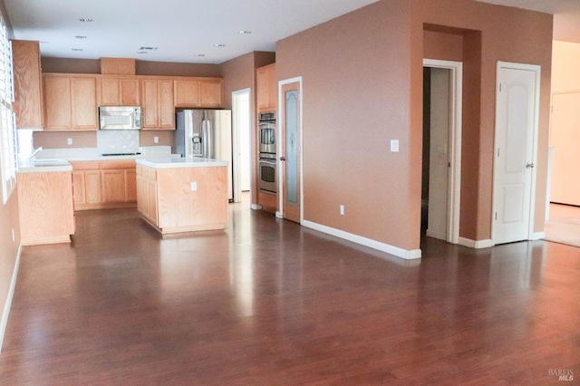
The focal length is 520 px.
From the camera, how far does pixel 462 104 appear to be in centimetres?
579

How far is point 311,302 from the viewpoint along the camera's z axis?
12.9 feet

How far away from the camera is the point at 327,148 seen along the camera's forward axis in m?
6.56

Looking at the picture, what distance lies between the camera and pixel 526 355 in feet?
9.73

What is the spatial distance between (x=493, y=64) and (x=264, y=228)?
11.2 feet

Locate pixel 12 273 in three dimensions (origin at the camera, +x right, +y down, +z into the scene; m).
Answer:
(-2.35, 0.68, 4.43)

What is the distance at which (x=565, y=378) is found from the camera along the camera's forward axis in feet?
8.84

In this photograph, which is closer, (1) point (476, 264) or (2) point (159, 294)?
(2) point (159, 294)

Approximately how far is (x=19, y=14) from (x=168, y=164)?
2364mm

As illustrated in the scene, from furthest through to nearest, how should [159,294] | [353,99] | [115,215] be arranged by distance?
1. [115,215]
2. [353,99]
3. [159,294]

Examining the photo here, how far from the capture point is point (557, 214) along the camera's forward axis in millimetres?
8109

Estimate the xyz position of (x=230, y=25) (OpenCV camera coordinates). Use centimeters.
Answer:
(-75, -212, 663)

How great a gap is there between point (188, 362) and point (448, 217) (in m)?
3.98

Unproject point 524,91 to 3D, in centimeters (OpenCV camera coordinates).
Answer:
(265, -115, 592)

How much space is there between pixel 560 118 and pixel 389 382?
26.3 feet

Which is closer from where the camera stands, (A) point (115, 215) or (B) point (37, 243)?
(B) point (37, 243)

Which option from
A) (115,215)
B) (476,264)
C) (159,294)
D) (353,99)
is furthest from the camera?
(115,215)

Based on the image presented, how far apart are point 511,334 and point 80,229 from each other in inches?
224

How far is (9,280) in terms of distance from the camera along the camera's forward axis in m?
4.12

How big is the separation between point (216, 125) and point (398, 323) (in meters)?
6.73

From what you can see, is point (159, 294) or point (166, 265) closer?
point (159, 294)

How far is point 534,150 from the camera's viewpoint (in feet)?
19.9

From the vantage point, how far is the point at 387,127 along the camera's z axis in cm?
543
